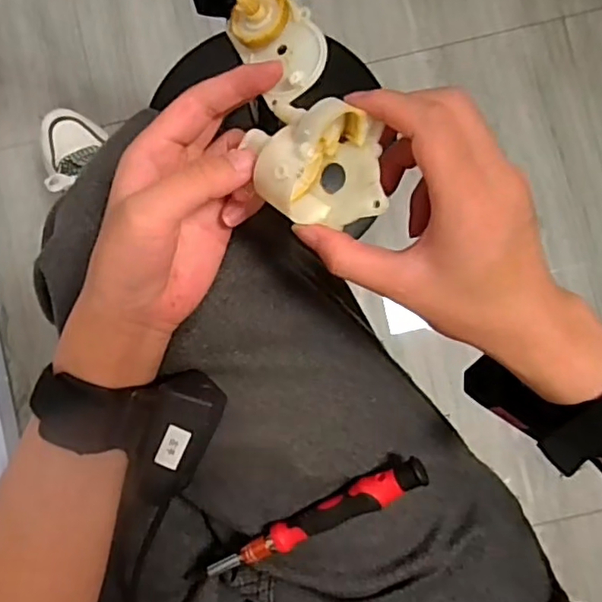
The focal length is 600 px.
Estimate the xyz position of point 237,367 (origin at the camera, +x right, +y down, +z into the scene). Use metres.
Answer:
(-0.036, 0.037, 0.342)

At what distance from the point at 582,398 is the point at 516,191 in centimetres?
10.4

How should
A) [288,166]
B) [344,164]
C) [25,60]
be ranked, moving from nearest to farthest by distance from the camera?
[288,166] < [344,164] < [25,60]

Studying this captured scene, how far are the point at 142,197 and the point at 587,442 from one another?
24.1cm

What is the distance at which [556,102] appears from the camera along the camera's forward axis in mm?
1008

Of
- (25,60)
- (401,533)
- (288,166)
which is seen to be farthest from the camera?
(25,60)

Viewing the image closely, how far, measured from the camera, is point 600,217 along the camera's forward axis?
1002mm

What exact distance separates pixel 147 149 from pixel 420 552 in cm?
27.1

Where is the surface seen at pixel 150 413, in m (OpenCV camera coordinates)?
(-0.079, 0.059, 0.315)

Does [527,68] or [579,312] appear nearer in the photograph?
[579,312]

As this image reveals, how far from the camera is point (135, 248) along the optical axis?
0.268m

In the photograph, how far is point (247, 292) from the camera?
1.145 feet

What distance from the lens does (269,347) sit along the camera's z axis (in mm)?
344

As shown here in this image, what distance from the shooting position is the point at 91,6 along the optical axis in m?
1.026

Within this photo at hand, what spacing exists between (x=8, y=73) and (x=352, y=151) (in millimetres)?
955

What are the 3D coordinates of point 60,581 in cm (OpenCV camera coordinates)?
(-12.8, 14.8, 31.8)

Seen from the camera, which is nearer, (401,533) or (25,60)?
(401,533)

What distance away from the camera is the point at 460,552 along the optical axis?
362 millimetres

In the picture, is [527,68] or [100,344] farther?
[527,68]

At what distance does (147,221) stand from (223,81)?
3.18 inches

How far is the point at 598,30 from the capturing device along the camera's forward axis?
102.3cm

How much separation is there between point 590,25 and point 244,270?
0.956 m

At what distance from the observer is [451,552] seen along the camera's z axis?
14.08 inches
